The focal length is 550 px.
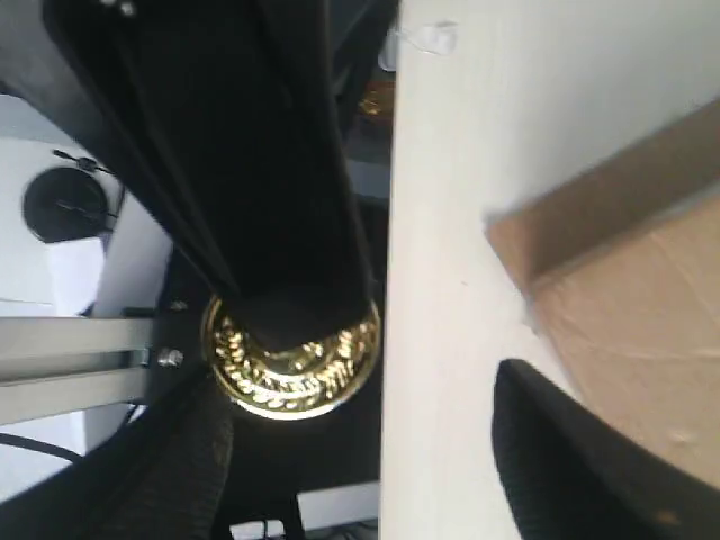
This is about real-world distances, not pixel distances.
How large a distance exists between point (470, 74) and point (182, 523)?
311 mm

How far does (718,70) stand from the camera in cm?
29.5

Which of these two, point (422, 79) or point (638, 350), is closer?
point (638, 350)

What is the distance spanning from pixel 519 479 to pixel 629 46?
0.290 metres

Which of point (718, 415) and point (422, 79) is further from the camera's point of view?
point (422, 79)

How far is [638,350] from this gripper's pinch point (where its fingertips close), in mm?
123

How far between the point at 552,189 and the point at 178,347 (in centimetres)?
22.5

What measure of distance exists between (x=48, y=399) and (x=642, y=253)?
237mm

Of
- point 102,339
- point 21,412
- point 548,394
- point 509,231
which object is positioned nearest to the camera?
point 548,394

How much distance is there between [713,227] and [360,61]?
0.253 m

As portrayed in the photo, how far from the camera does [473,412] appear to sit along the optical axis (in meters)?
0.312

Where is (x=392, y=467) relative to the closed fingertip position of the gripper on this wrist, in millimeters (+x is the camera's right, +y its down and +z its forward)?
(20, 95, 202)

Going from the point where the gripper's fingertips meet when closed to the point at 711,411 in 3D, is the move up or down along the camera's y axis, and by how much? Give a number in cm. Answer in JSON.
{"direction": "down", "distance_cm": 2.2}

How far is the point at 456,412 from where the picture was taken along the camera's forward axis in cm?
31.5

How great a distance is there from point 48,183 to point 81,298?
99mm

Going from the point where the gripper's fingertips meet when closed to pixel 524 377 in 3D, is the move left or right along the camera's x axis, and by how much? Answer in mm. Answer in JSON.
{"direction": "right", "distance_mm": 33}

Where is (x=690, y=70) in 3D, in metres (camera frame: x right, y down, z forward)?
(0.177, -0.095, 0.299)

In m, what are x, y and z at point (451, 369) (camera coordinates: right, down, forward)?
(0.054, 0.070, 0.319)

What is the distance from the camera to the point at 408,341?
329mm

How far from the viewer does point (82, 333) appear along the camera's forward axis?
0.796ft

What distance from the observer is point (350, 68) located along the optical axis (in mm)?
378

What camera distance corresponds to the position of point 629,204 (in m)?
0.297

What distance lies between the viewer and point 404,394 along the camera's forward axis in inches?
12.83

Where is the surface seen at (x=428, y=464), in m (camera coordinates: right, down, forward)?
(0.040, 0.123, 0.316)

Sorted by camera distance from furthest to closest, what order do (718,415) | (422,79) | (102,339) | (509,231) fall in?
(422,79), (509,231), (102,339), (718,415)

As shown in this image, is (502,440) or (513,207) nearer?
(502,440)

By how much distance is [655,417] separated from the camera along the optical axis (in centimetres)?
19.0
